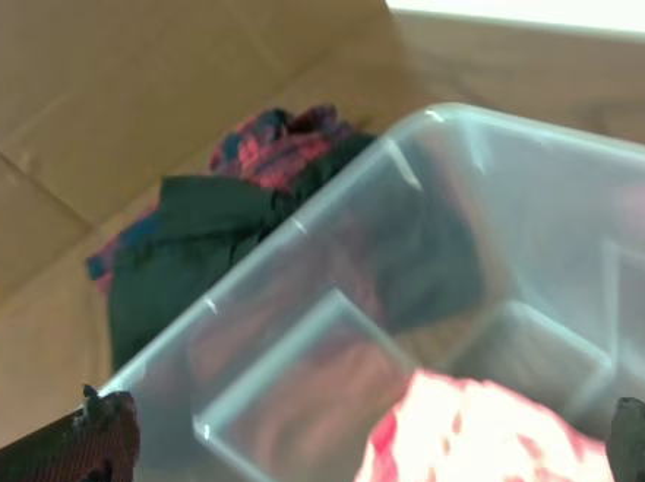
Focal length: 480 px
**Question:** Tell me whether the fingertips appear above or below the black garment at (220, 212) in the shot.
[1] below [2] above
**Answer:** 1

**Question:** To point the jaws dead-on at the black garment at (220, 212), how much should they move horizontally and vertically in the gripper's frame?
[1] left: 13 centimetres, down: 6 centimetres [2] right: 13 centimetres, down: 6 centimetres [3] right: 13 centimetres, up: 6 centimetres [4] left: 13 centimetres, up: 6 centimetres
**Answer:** 1

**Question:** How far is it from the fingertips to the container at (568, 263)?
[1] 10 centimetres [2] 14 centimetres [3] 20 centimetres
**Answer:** 2

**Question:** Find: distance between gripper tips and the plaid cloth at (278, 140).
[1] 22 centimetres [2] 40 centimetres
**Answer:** 2

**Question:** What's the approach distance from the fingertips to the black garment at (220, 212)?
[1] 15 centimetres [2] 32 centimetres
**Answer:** 2

